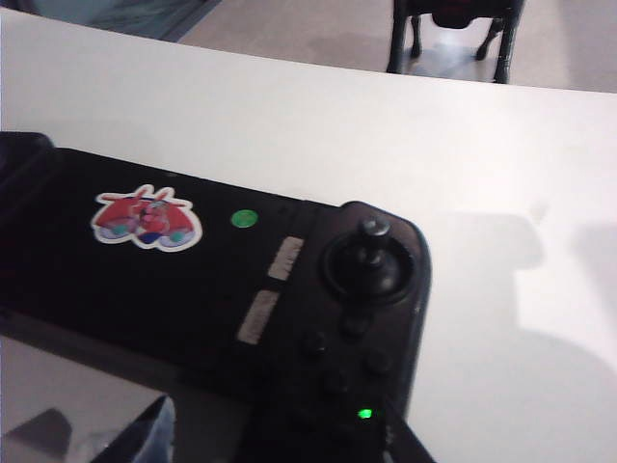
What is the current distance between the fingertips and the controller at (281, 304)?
0.04m
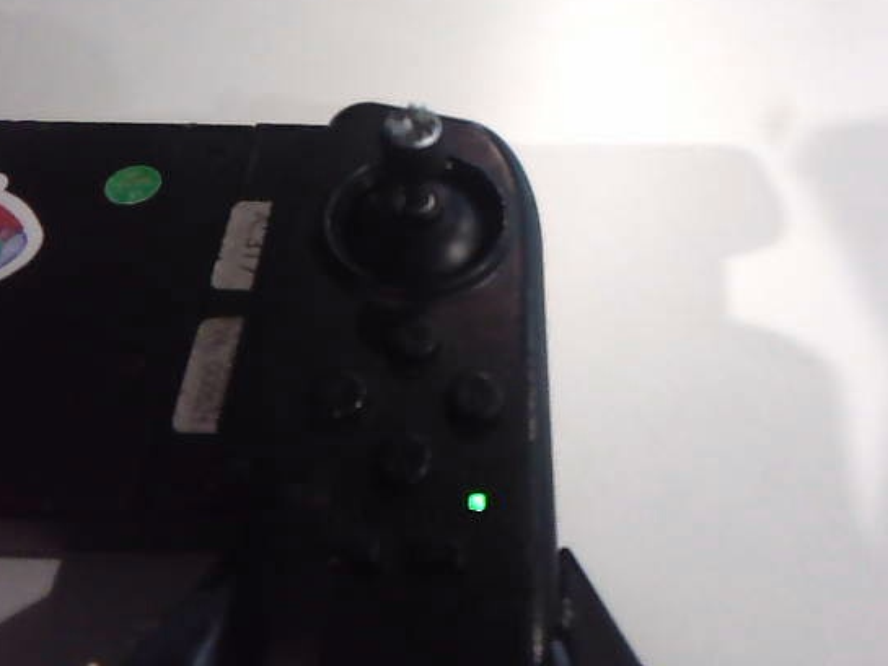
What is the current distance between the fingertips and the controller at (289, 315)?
0.04m
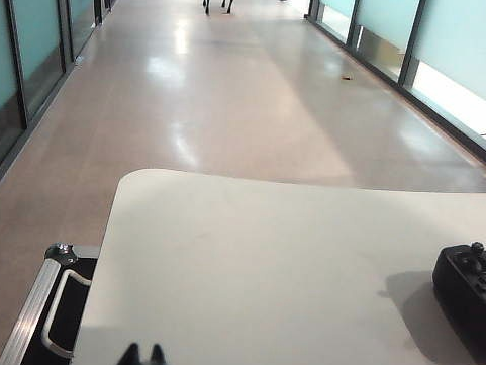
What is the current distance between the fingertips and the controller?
0.39m
